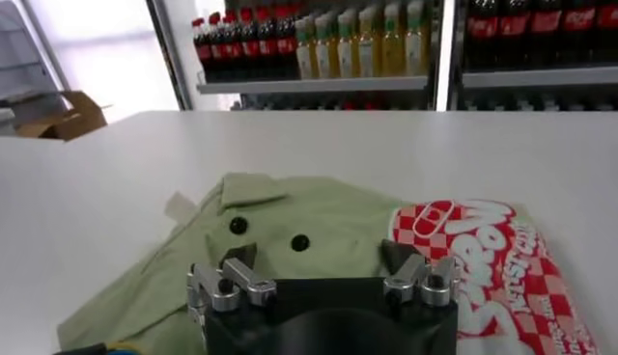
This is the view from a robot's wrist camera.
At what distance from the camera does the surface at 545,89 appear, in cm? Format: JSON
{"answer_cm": 104.3}

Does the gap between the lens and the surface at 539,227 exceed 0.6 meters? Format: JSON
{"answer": false}

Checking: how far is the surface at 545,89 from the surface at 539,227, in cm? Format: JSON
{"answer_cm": 101.8}

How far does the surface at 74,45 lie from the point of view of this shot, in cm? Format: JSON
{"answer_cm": 229.9}

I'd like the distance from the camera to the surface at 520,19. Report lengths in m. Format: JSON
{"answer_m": 0.841}

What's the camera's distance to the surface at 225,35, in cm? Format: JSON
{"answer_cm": 116.1}

